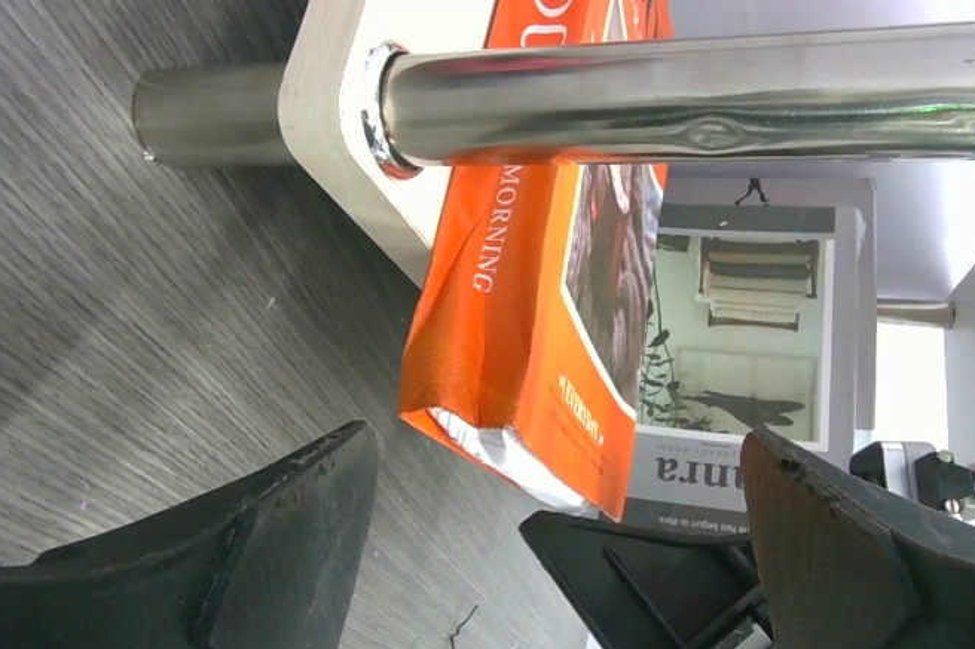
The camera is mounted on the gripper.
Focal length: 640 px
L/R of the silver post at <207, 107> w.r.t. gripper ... left
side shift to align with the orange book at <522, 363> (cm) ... left by 0.9
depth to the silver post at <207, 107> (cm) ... 15.1
